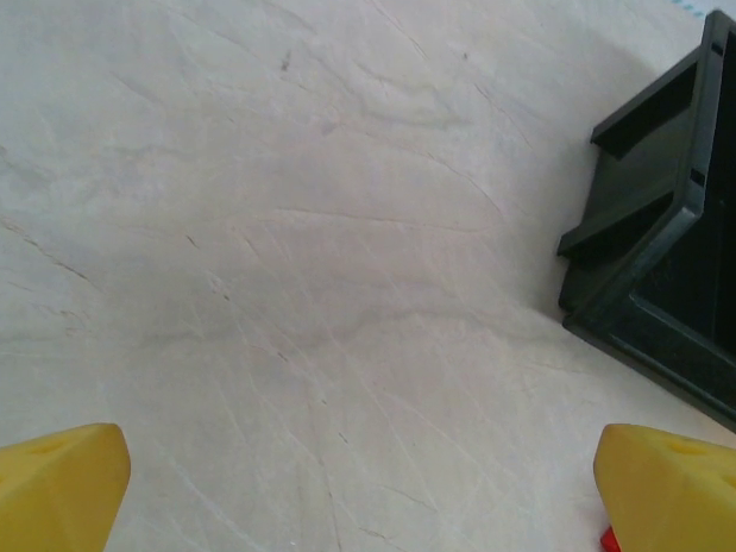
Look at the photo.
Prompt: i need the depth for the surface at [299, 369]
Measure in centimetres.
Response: Roughly 18.4 cm.

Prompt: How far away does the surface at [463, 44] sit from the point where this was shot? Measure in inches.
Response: Somewhere near 11.2 in.

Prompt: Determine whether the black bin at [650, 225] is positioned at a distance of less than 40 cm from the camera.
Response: Yes

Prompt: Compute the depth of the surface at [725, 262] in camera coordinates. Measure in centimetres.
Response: The surface at [725, 262] sits about 28.7 cm away.

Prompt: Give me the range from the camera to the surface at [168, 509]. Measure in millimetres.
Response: About 153 mm.

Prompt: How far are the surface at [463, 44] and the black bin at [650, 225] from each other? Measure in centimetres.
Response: Somewhere around 16.0 cm.

